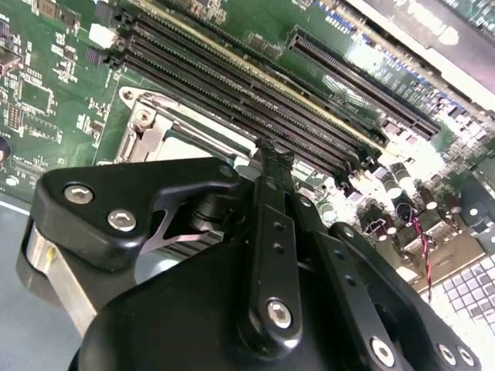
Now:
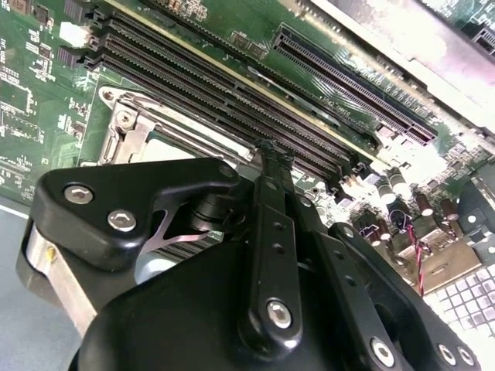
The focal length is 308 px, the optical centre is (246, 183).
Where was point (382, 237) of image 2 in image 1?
[388, 231]
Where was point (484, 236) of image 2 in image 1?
[486, 226]
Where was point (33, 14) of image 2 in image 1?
[61, 18]
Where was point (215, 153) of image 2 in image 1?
[229, 150]
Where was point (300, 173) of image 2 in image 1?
[310, 170]
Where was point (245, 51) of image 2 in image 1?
[261, 52]
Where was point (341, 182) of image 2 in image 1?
[350, 177]
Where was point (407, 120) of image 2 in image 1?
[412, 116]
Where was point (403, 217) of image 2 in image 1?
[409, 210]
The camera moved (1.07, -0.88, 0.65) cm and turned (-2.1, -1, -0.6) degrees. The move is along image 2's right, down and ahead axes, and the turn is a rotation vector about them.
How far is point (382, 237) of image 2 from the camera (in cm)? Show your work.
In image 1: (388, 231)
Lens distortion: small
With the camera's turn undone = (388, 231) rotated by (2.1, 1, 0.6) degrees = (393, 221)
Parallax in y = 221 - 237 = -16 px
Pixels from centre = 221 - 183 = 38 px
Depth = (focal length * move down - pixels from centre * move ahead) / parallax = (308 * (-0.88) - 38 * 0.65) / (-16) = (-271.04 - 24.7) / (-16) = -295.74 / (-16) = 18.5 cm
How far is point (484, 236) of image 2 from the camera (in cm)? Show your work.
In image 1: (486, 226)
Lens distortion: small
With the camera's turn undone = (486, 226) rotated by (2.1, 1, 0.6) degrees = (493, 218)
Parallax in y = 218 - 236 = -18 px
Pixels from centre = 218 - 183 = 35 px
Depth = (focal length * move down - pixels from centre * move ahead) / parallax = (308 * (-0.88) - 35 * 0.65) / (-18) = (-271.04 - 22.75) / (-18) = -293.79 / (-18) = 16.3 cm
